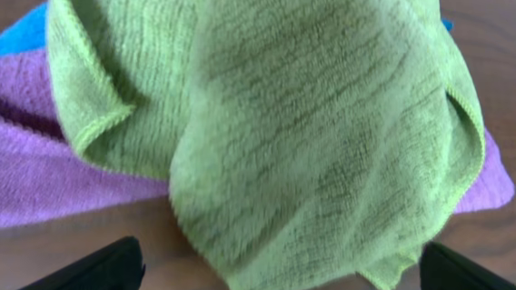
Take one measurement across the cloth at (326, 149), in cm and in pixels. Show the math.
Actual size ≈ 18.5 cm
Endpoints: (73, 149), (484, 149)
Size in pixels = 484 - 73 = 411 px
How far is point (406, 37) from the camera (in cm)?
12.2
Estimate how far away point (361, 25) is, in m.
0.11
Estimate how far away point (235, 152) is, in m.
0.11
